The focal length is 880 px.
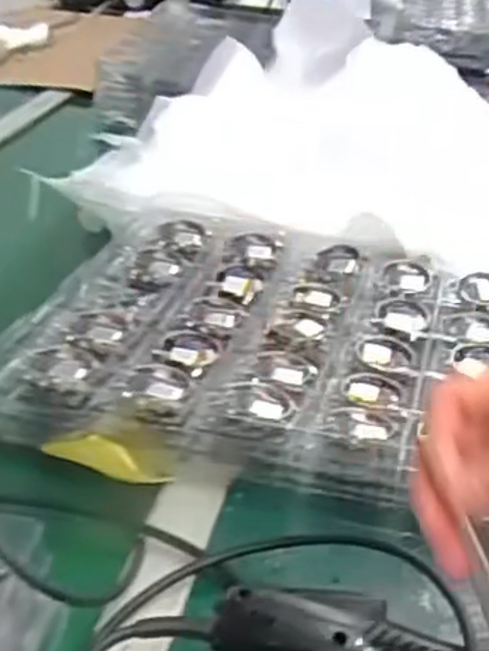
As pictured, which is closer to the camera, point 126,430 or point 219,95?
point 126,430

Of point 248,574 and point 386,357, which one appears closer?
point 248,574

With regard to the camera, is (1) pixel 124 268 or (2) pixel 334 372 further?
(1) pixel 124 268

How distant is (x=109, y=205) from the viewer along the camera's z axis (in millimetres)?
862

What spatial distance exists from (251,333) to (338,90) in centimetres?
43.3

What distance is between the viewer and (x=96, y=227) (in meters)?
0.94

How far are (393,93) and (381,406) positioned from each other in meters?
0.55

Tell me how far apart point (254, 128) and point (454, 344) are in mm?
507

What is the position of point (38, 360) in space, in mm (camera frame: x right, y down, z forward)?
(-143, 24, 630)

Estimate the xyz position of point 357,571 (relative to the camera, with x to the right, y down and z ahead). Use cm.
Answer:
(6.8, 14.7, 52.1)

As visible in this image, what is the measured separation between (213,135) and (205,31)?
38.0 centimetres

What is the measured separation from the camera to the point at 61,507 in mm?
561

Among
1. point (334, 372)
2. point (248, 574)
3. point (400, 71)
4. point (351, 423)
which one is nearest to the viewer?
point (248, 574)

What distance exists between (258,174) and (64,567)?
2.301 ft

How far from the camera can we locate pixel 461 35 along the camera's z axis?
5.428 ft

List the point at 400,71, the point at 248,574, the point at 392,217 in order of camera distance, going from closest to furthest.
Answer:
1. the point at 248,574
2. the point at 400,71
3. the point at 392,217

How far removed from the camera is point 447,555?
35.2 cm

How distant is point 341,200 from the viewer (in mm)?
1153

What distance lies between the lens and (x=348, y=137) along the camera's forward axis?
3.532 ft

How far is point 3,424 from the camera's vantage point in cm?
61.3

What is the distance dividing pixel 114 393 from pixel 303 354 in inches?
5.74

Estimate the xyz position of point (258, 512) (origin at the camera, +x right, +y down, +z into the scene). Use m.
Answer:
(0.010, 0.122, 0.573)

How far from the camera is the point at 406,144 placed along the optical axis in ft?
3.61
